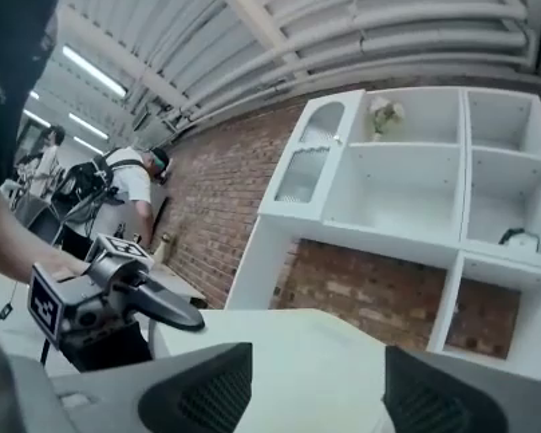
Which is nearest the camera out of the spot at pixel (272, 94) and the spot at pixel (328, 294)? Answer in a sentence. From the camera's viewpoint, the closer of the spot at pixel (272, 94) and the spot at pixel (328, 294) is the spot at pixel (328, 294).
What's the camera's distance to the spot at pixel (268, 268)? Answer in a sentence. The photo places the spot at pixel (268, 268) at a depth of 0.92 m.
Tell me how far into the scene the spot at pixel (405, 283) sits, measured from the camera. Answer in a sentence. The range from the camera to the spot at pixel (405, 283) is 0.65 m.
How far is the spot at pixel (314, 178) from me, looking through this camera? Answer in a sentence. From the viewpoint of this photo, the spot at pixel (314, 178) is 0.74 m away.
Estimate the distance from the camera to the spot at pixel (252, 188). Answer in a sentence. The camera sees the spot at pixel (252, 188) at a depth of 1.56 m.
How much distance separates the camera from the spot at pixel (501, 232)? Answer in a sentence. Along the camera's viewing axis, the spot at pixel (501, 232) is 0.43 m out.
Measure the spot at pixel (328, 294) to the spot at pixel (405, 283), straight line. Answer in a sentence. The direct distance between the spot at pixel (328, 294) and the spot at pixel (405, 283) works out to 0.34 m.
